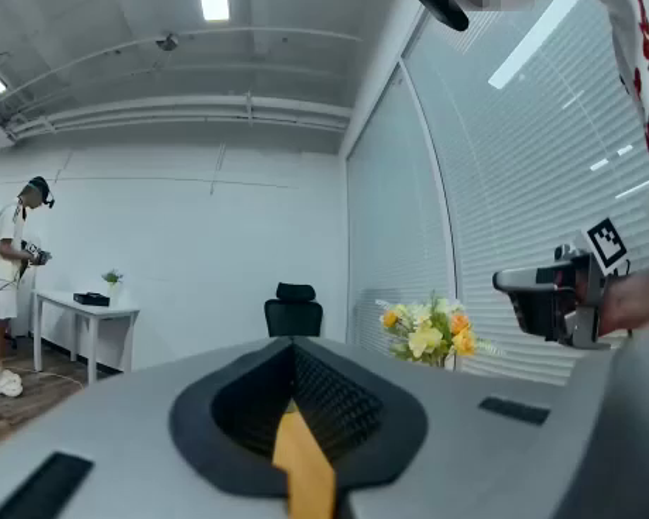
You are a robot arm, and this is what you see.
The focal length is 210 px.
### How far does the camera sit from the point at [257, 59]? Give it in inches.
About 68.6 inches from the camera.

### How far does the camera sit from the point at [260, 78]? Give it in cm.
I'd say 197.9 centimeters.

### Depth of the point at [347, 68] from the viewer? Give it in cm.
Approximately 184.5 centimeters.

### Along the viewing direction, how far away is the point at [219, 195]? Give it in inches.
Roughly 74.0 inches from the viewpoint.

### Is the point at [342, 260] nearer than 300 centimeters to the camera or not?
yes

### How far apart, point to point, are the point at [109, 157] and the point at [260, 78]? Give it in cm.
Close to 216.2 centimeters.

